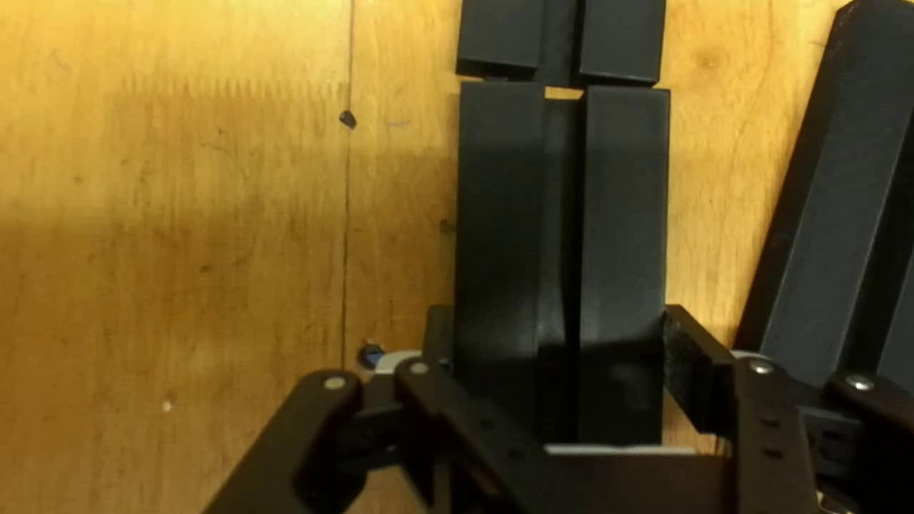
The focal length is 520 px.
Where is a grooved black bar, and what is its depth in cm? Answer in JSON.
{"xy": [623, 22], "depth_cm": 16.2}
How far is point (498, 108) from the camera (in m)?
0.15
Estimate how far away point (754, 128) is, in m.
0.18
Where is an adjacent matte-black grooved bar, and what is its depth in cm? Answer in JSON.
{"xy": [500, 179], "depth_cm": 15.2}
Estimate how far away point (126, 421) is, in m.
0.16
